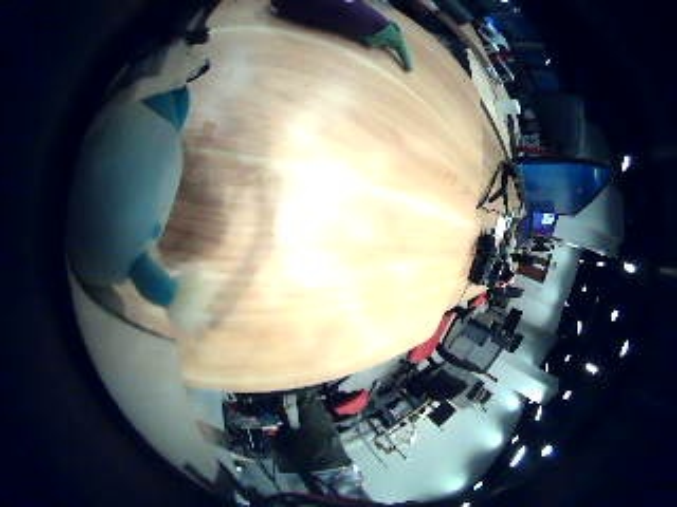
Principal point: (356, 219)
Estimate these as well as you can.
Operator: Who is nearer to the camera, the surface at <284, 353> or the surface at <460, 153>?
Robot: surface at <284, 353>
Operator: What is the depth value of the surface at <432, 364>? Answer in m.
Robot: 0.984
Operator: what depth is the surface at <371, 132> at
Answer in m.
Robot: 0.155
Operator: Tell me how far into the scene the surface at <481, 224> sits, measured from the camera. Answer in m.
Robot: 0.459
